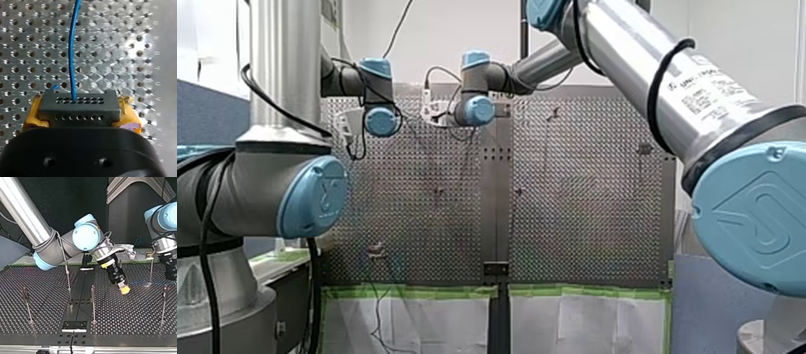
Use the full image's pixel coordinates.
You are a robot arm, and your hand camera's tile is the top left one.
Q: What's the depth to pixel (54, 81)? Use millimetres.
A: 284 millimetres
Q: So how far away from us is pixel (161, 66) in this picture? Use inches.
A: 11.9 inches
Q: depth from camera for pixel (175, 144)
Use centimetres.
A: 29.9 centimetres
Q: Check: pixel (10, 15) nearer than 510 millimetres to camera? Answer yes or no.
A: yes
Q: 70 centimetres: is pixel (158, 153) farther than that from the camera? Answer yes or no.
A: no
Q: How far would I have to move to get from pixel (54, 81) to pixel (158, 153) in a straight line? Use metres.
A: 0.166 metres
